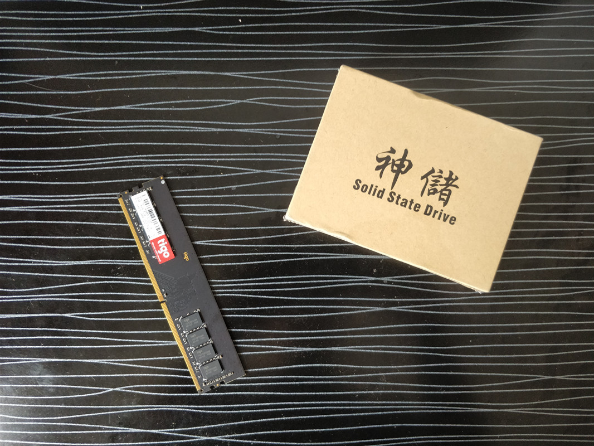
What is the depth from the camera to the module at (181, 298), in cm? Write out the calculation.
Opposite edges: (139, 185), (221, 384)
Physical span across the line of sight: about 13.4 cm
Span in the image = sqrt((221 - 139)^2 + (384 - 185)^2) = 215 px
Focal length: about 410 px
Distance from the camera = focal length * physical span / span in the image = 410 * 13.4 / 215 = 25.6 cm
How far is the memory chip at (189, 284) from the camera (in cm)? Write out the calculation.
Opposite edges: (139, 185), (222, 384)
Physical span across the line of sight: about 13.3 cm
Span in the image = sqrt((222 - 139)^2 + (384 - 185)^2) = 216 px
Distance from the camera = focal length * physical span / span in the image = 410 * 13.3 / 216 = 25.2 cm
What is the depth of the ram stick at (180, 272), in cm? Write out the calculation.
Opposite edges: (140, 185), (221, 384)
Physical span across the line of sight: about 13.3 cm
Span in the image = sqrt((221 - 140)^2 + (384 - 185)^2) = 215 px
Distance from the camera = focal length * physical span / span in the image = 410 * 13.3 / 215 = 25.4 cm
